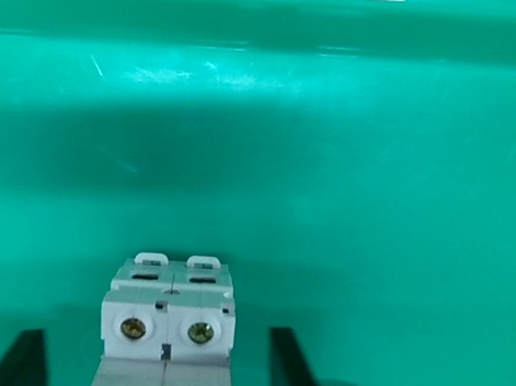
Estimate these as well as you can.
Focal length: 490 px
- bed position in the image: not in frame
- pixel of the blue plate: not in the image
